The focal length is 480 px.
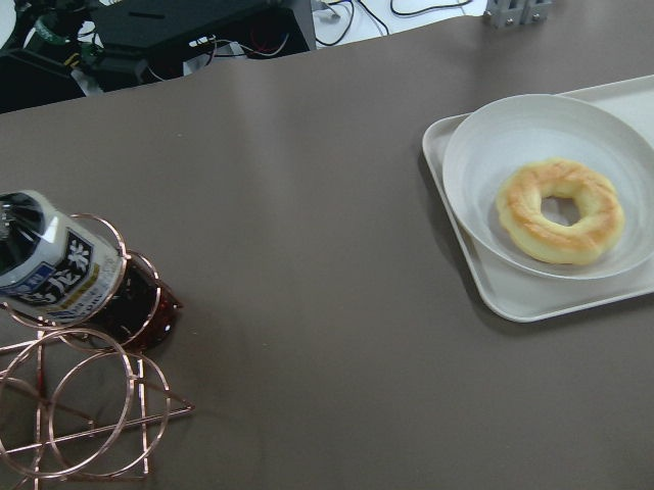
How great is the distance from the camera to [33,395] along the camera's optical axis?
15.72 inches

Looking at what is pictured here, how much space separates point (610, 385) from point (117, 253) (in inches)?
15.03

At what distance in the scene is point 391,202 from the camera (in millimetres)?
460

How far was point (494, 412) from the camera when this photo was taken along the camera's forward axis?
368mm

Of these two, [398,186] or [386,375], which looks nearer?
[386,375]

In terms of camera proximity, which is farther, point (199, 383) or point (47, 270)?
point (199, 383)

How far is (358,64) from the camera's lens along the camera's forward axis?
1.793ft

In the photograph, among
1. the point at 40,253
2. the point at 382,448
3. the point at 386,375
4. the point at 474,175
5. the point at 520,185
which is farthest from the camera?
the point at 474,175

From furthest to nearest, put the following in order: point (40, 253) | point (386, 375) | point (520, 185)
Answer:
point (520, 185) > point (386, 375) > point (40, 253)

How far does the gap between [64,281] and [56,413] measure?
0.596 feet

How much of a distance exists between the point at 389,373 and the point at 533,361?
0.382 ft

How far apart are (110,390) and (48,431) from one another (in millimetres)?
54

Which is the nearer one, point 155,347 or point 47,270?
point 47,270

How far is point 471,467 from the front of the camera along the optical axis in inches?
13.89

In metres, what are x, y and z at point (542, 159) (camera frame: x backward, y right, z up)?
(-0.466, 0.210, 0.086)

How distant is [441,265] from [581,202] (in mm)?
133

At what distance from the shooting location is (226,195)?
47.8 cm

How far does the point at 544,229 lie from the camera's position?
15.68 inches

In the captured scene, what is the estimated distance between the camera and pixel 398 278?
42.4 cm

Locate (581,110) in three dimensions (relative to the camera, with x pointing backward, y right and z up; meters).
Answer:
(-0.467, 0.251, 0.135)

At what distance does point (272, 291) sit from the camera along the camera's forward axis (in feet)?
1.40

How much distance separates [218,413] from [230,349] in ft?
0.17

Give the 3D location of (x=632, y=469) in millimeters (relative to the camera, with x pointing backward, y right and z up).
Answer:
(-344, 222, -162)
